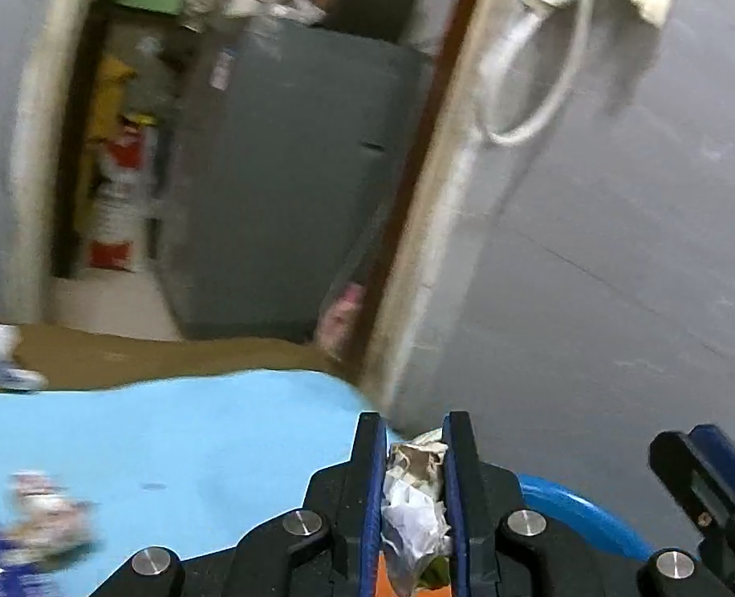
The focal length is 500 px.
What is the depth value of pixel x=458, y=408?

around 1018 mm

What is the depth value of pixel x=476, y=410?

around 970 mm

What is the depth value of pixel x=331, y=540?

around 76 mm

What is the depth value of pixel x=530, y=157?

around 867 mm

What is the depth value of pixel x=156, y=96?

around 1427 mm

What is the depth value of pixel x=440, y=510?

around 92 mm

